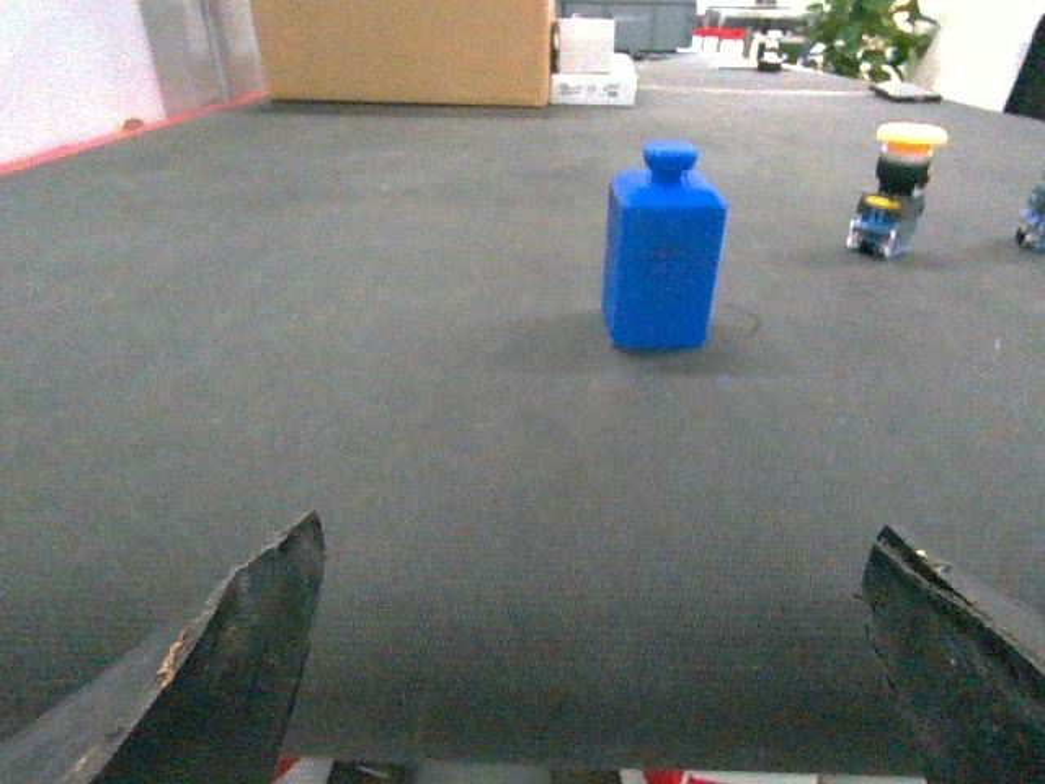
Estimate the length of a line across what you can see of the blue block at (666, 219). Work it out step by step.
Physical span ≈ 9.5 cm
Opposite edges: (656, 348), (673, 141)
Span in the image = √((673 - 656)² + (348 - 141)²) = 208 px
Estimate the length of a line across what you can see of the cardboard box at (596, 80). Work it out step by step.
Physical span ≈ 13.7 cm
Opposite edges: (552, 80), (635, 80)
Span in the image = 635 - 552 = 83 px
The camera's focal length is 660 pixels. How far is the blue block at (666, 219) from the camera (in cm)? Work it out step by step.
Distance = focal length × physical span / span in the image = 660 × 9.5 / 208 = 30.1 cm
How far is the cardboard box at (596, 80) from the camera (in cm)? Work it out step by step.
Distance = focal length × physical span / span in the image = 660 × 13.7 / 83 = 108.9 cm
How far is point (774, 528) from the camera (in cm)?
22.4
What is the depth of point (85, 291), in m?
0.386
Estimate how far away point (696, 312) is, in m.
0.316
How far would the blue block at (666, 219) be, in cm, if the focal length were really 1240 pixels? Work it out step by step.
Distance = focal length × physical span / span in the image = 1240 × 9.5 / 208 = 56.6 cm
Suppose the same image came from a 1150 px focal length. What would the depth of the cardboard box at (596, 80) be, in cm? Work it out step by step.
Distance = focal length × physical span / span in the image = 1150 × 13.7 / 83 = 189.8 cm
